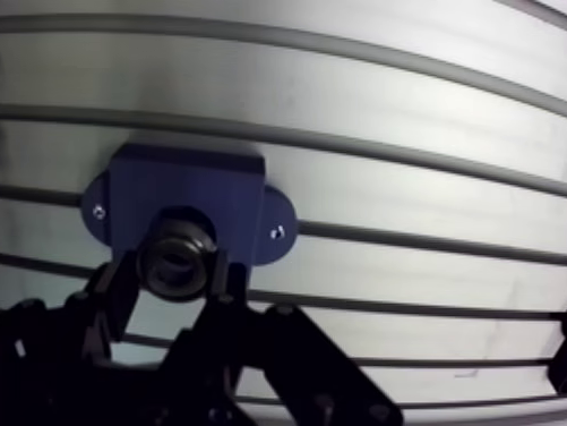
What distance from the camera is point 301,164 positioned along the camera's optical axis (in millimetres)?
226

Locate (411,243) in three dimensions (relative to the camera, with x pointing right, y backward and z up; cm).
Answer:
(7.7, -25.4, -1.8)

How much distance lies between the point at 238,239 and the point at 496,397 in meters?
0.28

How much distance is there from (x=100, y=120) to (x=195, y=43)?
2.62 inches

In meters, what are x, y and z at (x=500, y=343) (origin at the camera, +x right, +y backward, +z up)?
(0.170, -0.294, -0.099)

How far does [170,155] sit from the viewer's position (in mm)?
207

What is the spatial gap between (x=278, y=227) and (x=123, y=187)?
0.273 feet

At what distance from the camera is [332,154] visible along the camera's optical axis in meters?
0.22

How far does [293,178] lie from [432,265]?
0.10 metres

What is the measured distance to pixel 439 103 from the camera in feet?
0.70

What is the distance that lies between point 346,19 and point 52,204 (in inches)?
7.50

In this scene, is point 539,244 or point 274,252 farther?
point 539,244

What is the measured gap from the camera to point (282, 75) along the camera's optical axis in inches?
8.06

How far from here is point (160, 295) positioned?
174mm

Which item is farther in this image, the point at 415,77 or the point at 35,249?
the point at 35,249

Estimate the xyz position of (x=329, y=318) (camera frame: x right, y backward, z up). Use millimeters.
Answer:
(30, -272, -68)

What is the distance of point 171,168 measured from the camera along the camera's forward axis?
19.8 cm

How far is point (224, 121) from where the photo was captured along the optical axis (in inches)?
8.57

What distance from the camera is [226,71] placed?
20.2cm

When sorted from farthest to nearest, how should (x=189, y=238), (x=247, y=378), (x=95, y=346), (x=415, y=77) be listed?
(x=247, y=378) > (x=415, y=77) > (x=189, y=238) > (x=95, y=346)

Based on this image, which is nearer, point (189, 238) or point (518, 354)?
point (189, 238)

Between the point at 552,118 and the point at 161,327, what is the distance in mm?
279

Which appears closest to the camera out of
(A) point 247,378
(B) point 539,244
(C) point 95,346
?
(C) point 95,346
